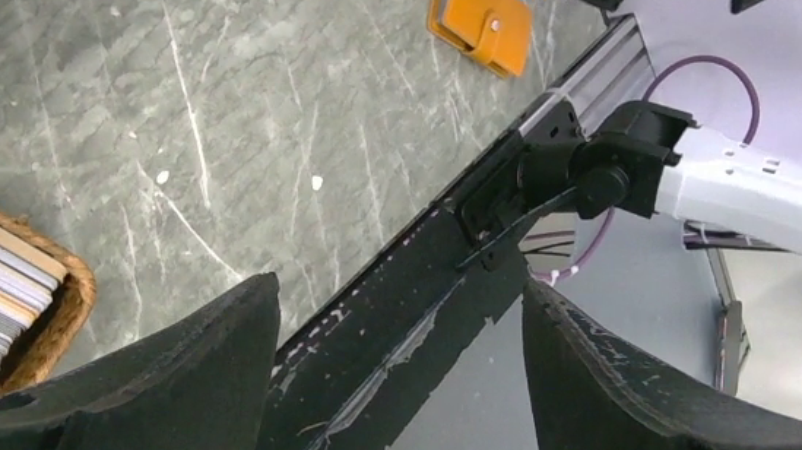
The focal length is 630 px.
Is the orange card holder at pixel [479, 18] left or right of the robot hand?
right

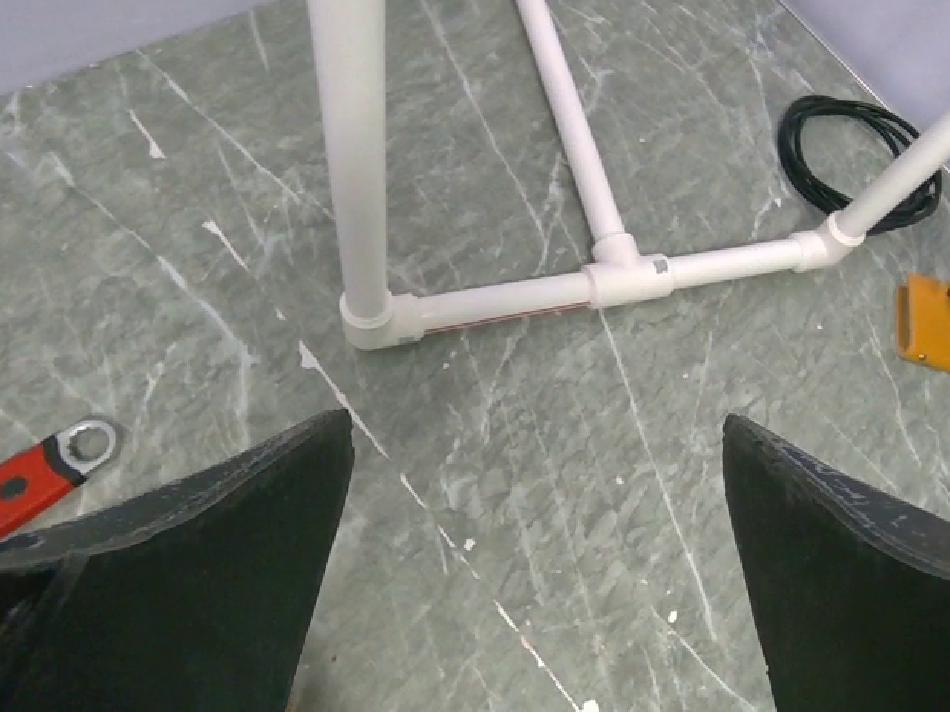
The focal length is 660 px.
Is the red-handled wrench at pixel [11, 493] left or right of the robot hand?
left

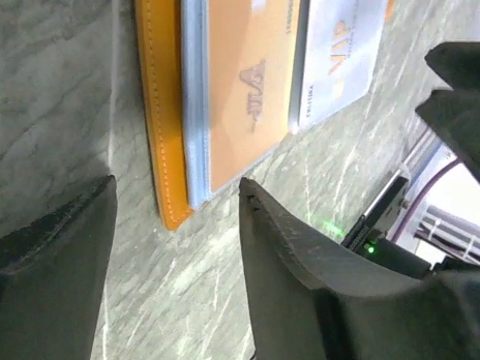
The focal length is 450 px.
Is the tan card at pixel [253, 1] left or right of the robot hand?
right

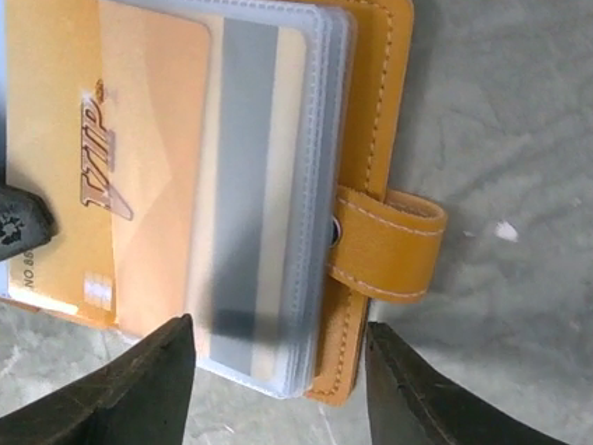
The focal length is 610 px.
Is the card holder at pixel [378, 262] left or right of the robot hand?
right

